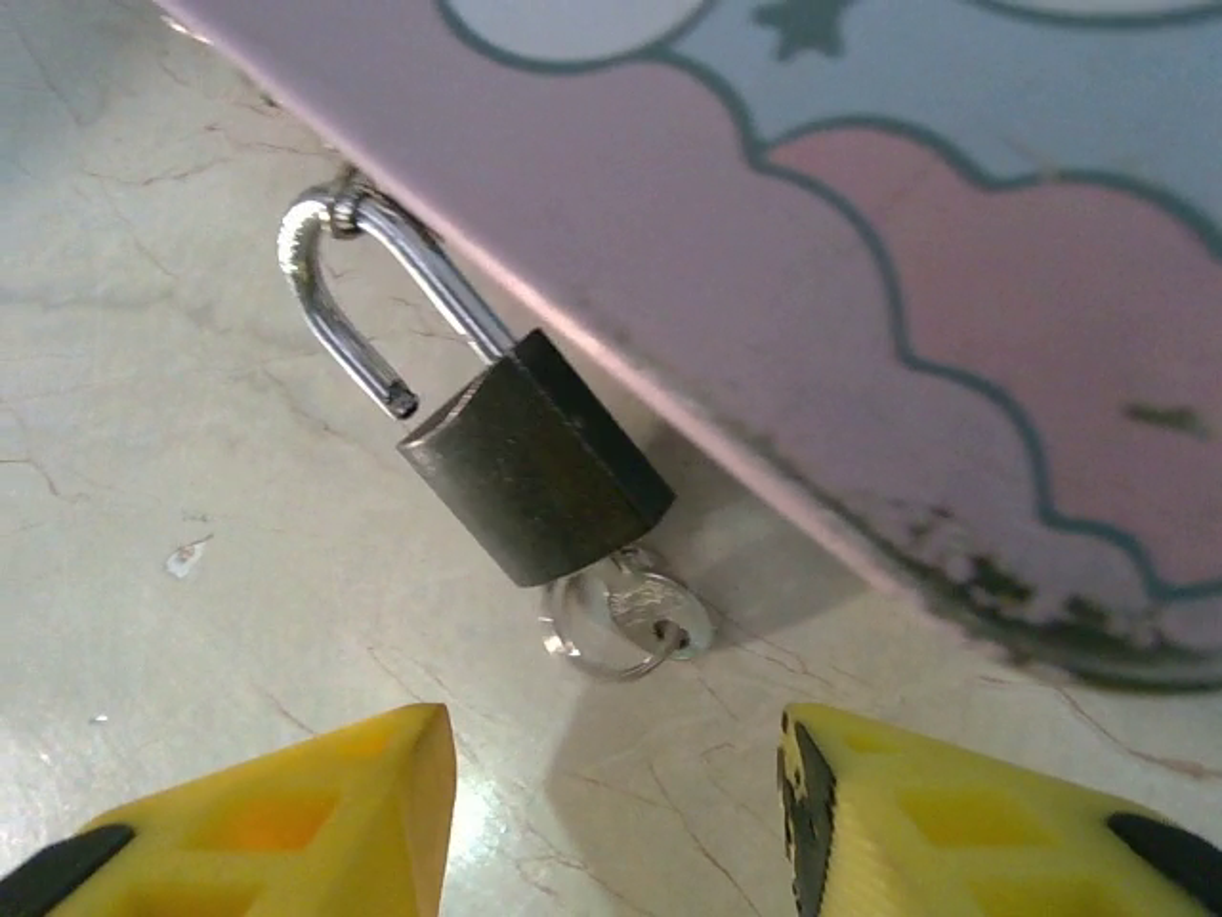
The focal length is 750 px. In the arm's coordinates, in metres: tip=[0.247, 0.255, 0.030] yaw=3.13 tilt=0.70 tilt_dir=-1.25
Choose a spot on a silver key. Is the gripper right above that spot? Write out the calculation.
Silver key: at (659, 612)
Where the gripper would land: (648, 721)
Offset right in the picture: about 0.003 m
Offset up in the picture: about 0.016 m
Picture right, in the arm's axes = (cos(yaw), sin(yaw)) = (cos(3.13), sin(3.13)) = (-1.000, 0.012)
Picture up, in the arm's axes = (-sin(yaw), cos(yaw)) = (-0.012, -1.000)
Move = offset right * picture right + offset up * picture up = 0.003 * (-1.000, 0.012) + 0.016 * (-0.012, -1.000) = (-0.003, -0.016) m
New position = tip + move = (0.247, 0.255) + (-0.003, -0.016) = (0.244, 0.239) m
Distance to move = sqrt((-0.003)^2 + (-0.016)^2) = 0.016 m
Lined up (within 0.02 m)? 0.016 < 0.02, so yes
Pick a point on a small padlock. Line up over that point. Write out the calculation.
Small padlock: at (535, 469)
Where the gripper would land: (648, 721)
Offset right in the picture: about -0.006 m
Offset up in the picture: about 0.033 m
Picture right, in the arm's axes = (cos(yaw), sin(yaw)) = (cos(3.13), sin(3.13)) = (-1.000, 0.012)
Picture up, in the arm's axes = (-sin(yaw), cos(yaw)) = (-0.012, -1.000)
Move = offset right * picture right + offset up * picture up = -0.006 * (-1.000, 0.012) + 0.033 * (-0.012, -1.000) = (0.006, -0.033) m
New position = tip + move = (0.247, 0.255) + (0.006, -0.033) = (0.253, 0.222) m
Distance to move = sqrt(0.006^2 + (-0.033)^2) = 0.034 m
Lined up to begin with (within 0.02 m)? 0.034 >= 0.02, so no
